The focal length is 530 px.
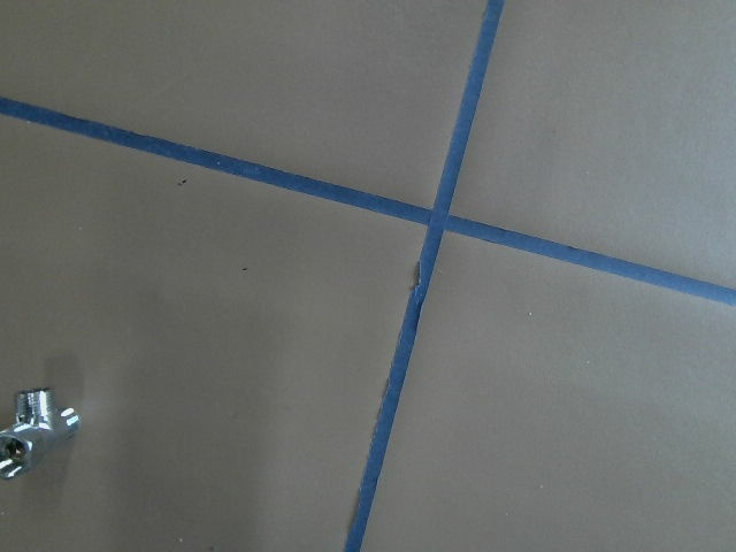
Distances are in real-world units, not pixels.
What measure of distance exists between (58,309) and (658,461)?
15.54 inches

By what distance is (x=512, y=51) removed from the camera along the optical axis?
33.5 cm

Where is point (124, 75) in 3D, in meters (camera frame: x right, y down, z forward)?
(-0.149, -0.121, 0.323)

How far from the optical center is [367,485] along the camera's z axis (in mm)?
339

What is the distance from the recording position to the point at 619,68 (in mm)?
339

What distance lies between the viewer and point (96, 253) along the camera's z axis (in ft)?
1.068

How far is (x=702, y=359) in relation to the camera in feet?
1.144

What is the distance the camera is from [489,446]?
342 mm

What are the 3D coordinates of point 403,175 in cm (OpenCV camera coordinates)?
(2.1, -6.2, 33.4)

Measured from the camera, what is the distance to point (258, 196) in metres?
0.330

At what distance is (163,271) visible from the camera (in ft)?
1.076

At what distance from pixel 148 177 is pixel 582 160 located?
272 millimetres

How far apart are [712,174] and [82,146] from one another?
399 millimetres

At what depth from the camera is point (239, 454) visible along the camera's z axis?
0.334m

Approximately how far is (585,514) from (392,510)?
0.417 ft

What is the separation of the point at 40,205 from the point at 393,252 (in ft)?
0.713

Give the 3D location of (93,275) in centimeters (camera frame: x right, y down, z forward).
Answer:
(-16.9, 0.1, 32.6)

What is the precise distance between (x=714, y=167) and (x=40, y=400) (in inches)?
17.04
